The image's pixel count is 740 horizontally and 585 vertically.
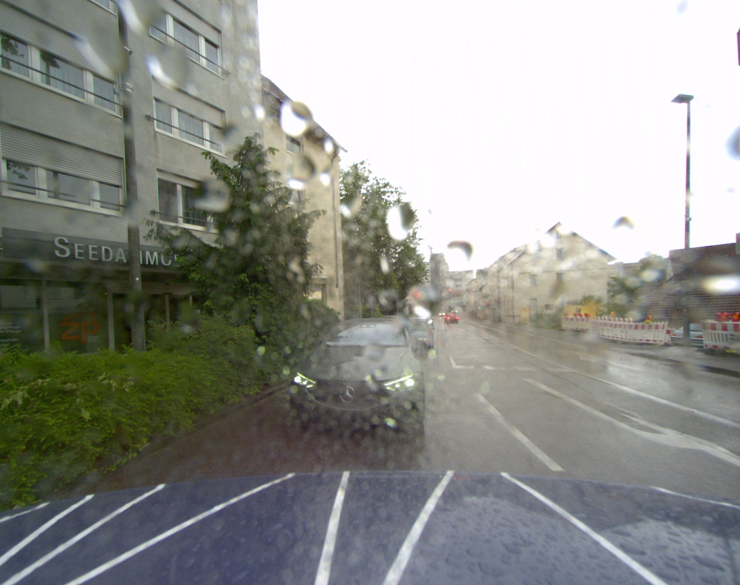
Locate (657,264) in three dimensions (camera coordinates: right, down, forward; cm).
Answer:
(6206, -561, 7289)

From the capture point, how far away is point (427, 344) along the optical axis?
1186 cm

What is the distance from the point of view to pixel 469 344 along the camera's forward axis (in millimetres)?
17079

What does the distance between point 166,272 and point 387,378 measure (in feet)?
20.2

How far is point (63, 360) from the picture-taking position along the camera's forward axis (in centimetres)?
835

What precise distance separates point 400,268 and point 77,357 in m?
23.4

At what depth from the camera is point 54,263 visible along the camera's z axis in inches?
253

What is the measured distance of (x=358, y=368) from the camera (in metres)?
4.26

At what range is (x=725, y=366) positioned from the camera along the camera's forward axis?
10.7 metres

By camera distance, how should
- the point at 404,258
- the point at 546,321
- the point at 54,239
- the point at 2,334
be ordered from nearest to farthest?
the point at 54,239, the point at 2,334, the point at 404,258, the point at 546,321

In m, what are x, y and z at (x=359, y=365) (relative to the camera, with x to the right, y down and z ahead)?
(-0.18, 1.08, 4.47)

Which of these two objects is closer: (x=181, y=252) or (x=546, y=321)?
(x=181, y=252)

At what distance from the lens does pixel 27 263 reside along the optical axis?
6.23m

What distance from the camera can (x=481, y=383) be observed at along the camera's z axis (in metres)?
7.48

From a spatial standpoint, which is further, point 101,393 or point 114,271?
point 114,271

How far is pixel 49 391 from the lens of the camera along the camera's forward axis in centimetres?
266

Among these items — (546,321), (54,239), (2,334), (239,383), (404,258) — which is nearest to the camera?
(239,383)

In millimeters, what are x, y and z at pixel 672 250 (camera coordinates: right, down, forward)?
(37354, -4953, 41890)

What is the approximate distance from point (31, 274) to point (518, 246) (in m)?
50.8

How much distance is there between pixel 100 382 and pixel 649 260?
96830 mm

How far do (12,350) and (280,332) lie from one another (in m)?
7.83

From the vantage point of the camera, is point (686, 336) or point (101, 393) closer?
point (101, 393)

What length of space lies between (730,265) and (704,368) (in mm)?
40875
